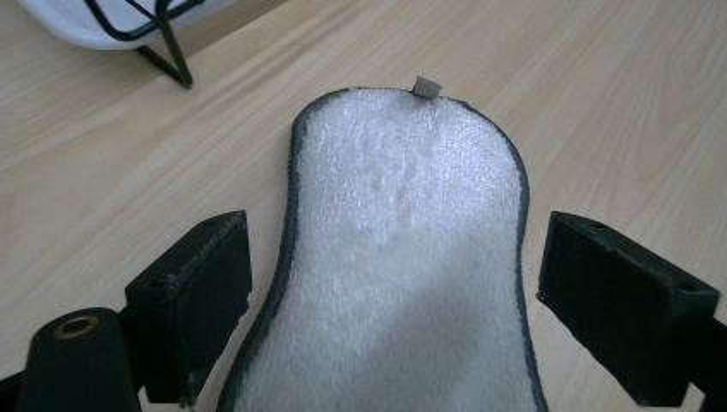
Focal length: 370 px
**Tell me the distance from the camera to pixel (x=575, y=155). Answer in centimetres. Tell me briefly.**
From the lens, pixel (x=575, y=155) is about 17.9 cm away.

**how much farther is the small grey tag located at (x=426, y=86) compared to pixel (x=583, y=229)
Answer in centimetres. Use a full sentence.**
Relative to pixel (x=583, y=229), the small grey tag located at (x=426, y=86) is further back by 9.1 cm.

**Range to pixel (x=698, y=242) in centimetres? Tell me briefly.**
The distance between the lens and pixel (x=698, y=242) is 16.6 cm.

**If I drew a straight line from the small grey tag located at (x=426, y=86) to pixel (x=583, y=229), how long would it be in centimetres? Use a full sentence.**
Measured in 3D, the distance from the small grey tag located at (x=426, y=86) to pixel (x=583, y=229) is 11.1 cm.

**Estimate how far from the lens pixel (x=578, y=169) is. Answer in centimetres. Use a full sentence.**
The distance between the camera and pixel (x=578, y=169) comes out to 17.5 cm.

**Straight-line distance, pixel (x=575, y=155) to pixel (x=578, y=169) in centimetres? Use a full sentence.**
Taking depth into account, pixel (x=575, y=155) and pixel (x=578, y=169) are 0.8 cm apart.

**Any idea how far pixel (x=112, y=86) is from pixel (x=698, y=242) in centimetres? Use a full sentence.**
Pixel (x=698, y=242) lies at a distance from pixel (x=112, y=86) of about 26.8 cm.

